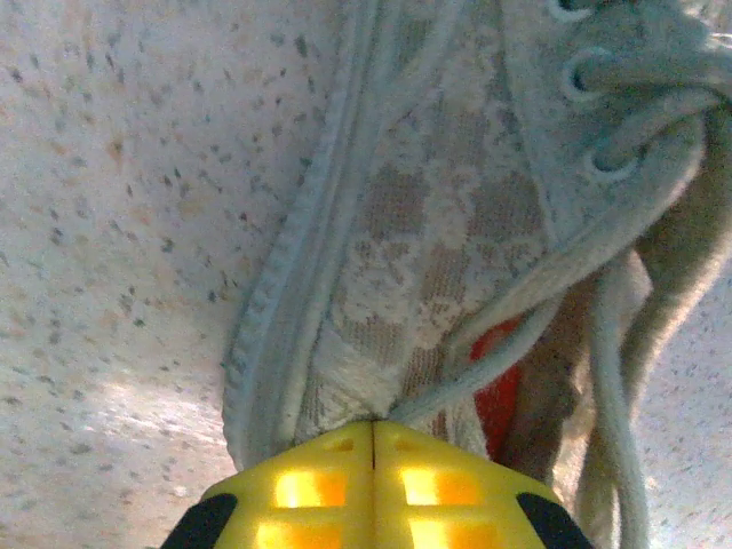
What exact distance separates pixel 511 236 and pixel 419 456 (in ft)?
0.147

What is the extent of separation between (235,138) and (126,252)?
0.128 ft

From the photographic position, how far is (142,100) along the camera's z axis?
10.4cm

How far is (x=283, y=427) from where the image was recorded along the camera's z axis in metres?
0.095

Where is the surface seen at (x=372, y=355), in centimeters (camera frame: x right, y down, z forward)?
(0.1, 1.6, 9.3)

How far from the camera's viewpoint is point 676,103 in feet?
0.236

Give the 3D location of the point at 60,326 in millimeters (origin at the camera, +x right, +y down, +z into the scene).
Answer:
(-76, 12, 109)

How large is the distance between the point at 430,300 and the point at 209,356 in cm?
6.6

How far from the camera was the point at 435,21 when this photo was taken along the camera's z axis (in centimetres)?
9.9

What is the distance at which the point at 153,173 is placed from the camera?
0.109 metres

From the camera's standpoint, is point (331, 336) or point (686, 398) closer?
point (331, 336)

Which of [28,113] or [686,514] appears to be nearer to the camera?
[28,113]

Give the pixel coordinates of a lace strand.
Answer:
(480,366)

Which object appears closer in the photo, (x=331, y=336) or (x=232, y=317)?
(x=331, y=336)

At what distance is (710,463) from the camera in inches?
8.43

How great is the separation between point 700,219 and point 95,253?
0.415ft

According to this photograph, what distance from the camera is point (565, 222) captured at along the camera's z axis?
0.269 feet

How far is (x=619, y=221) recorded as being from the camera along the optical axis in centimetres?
7.6
